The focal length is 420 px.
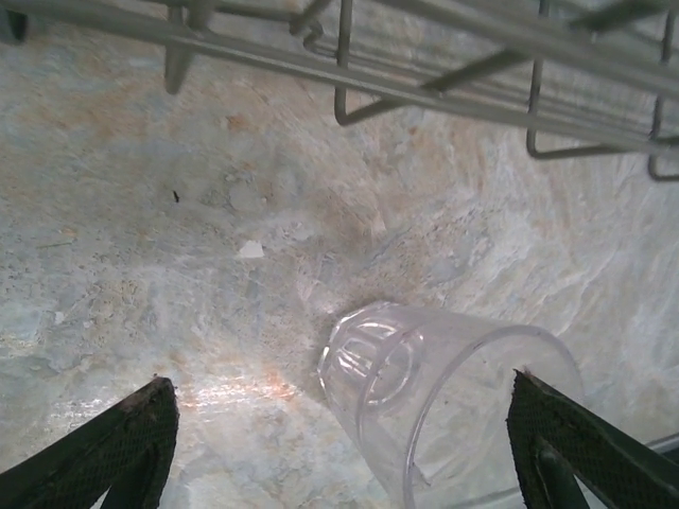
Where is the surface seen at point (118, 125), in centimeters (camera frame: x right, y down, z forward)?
(-8.5, -5.1, 15.9)

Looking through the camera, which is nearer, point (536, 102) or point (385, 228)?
point (385, 228)

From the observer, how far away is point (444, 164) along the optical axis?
0.228 m

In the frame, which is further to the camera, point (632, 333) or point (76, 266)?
point (632, 333)

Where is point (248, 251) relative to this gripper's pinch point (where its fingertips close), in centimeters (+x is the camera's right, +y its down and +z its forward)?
(-4.1, -3.5, 9.1)

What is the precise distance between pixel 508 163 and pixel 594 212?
9.0 centimetres

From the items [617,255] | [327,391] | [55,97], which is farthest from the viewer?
[617,255]

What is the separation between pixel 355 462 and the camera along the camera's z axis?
223mm

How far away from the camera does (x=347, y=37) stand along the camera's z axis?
19.7 cm

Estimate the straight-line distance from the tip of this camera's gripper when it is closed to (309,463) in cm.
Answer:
13.7

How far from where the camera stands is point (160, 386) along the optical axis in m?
0.087

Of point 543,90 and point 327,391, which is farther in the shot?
point 543,90

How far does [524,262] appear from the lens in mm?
263

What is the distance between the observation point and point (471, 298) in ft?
0.809

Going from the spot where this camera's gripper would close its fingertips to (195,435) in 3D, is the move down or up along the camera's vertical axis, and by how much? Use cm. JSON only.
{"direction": "down", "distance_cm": 4.7}

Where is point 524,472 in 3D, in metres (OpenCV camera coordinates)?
(0.040, 0.046, 0.088)

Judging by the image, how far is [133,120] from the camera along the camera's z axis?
161 mm

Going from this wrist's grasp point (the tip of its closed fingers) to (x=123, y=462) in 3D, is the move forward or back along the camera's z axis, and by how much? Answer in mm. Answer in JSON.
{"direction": "back", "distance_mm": 23}

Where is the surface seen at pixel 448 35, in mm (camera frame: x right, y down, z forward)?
(59, -119, 221)

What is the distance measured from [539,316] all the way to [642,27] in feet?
0.711

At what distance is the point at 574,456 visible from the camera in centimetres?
7.0

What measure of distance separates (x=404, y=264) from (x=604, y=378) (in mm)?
209

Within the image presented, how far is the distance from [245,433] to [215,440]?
0.045 feet

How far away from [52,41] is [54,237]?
7.0 centimetres

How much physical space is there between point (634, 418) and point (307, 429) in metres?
0.295

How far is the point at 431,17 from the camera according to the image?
210 millimetres

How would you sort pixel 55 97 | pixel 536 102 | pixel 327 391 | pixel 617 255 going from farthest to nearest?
pixel 617 255 > pixel 536 102 > pixel 327 391 > pixel 55 97
